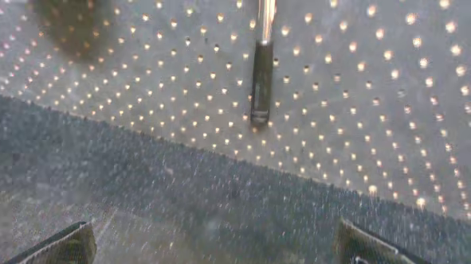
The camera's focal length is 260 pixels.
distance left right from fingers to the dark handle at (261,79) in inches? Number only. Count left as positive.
-1.4

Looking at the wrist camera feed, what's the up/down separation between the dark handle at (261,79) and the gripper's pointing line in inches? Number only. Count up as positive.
0.8

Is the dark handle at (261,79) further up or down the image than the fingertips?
up

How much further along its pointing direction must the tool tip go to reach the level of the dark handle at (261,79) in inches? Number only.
5.7

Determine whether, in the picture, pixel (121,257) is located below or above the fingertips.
below

